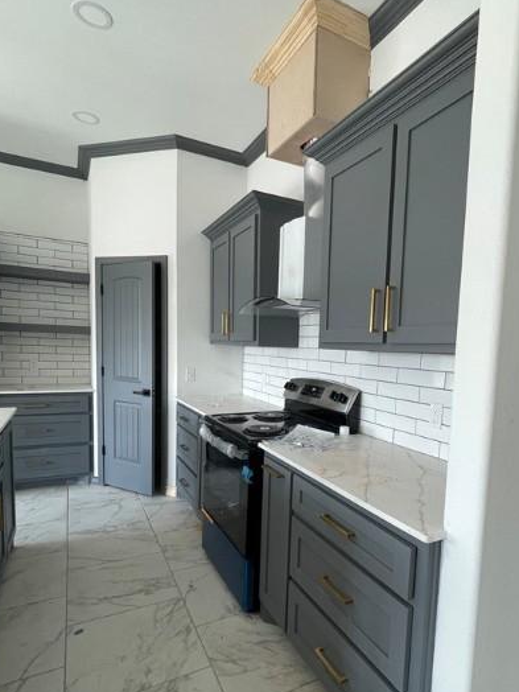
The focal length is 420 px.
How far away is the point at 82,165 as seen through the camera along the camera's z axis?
4449 mm

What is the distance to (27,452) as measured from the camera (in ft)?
12.7

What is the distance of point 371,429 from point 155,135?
3100 mm

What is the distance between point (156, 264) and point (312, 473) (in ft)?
8.95

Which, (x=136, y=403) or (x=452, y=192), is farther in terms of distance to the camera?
(x=136, y=403)

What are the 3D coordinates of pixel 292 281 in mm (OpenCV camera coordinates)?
(199, -344, 2429)

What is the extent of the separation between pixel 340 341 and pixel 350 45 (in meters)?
1.57

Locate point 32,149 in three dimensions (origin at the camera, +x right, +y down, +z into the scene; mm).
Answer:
(-2003, -1714, 4265)

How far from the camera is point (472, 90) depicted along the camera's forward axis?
1339 mm

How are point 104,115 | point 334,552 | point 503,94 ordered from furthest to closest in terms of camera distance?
point 104,115
point 334,552
point 503,94

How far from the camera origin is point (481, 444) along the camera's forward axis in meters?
0.94

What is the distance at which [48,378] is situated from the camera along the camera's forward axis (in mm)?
4463

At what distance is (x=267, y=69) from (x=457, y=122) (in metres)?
1.75

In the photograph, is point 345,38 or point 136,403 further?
point 136,403

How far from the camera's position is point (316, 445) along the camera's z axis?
6.44ft

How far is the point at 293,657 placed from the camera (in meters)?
1.74

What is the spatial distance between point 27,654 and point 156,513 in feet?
5.05

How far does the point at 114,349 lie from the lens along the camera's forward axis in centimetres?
394

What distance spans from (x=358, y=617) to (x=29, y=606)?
71.3 inches

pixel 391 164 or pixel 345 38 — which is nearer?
pixel 391 164

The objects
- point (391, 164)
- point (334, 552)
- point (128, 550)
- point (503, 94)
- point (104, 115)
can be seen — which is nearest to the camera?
point (503, 94)

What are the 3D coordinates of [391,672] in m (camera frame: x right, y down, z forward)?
(0.39, 0.96, 1.10)

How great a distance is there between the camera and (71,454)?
3980mm
